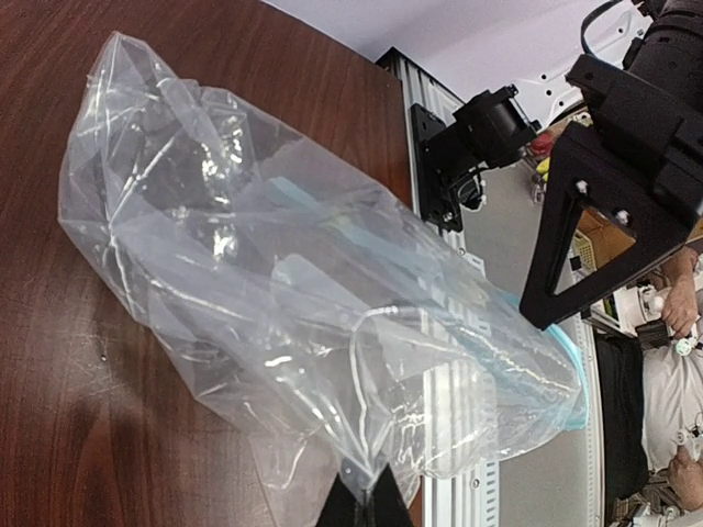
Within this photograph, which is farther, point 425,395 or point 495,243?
point 495,243

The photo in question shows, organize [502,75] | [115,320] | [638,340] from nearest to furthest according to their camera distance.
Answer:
[115,320], [502,75], [638,340]

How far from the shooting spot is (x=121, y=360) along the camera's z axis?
19.3 cm

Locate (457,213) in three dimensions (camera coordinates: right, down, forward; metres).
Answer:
(0.123, -0.078, 0.458)

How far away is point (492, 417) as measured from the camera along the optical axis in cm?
11.8

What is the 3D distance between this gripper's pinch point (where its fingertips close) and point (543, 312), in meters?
0.10

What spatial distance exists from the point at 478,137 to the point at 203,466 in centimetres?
40.6

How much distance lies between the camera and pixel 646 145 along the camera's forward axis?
0.09 m

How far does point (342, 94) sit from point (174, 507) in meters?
0.44

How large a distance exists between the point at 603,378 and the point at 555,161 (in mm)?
826

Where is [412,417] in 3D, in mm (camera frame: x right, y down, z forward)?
(17, 47, 114)

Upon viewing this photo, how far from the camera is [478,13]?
46.0cm

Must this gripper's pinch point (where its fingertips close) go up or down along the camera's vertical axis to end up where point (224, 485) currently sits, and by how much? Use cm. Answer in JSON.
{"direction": "down", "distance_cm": 8.7}

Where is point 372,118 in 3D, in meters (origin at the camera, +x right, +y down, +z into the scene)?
(0.014, -0.194, 0.431)

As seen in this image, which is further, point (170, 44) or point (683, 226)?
point (170, 44)

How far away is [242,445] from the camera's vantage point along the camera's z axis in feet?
0.74

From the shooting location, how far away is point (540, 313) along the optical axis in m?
0.15

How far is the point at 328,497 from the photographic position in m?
0.07

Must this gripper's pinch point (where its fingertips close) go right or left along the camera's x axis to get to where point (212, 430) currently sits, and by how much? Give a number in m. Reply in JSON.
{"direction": "left", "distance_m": 0.099}

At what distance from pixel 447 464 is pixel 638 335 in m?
1.09

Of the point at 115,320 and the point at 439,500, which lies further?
the point at 439,500

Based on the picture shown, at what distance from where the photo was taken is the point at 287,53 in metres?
0.37

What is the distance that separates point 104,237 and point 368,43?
1.664 ft

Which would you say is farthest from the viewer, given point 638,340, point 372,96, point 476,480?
point 638,340

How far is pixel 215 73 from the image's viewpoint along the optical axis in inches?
11.90

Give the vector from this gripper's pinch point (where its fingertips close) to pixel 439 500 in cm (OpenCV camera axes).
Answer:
(7.6, 16.9, 21.9)

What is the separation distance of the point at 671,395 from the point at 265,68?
112.4 centimetres
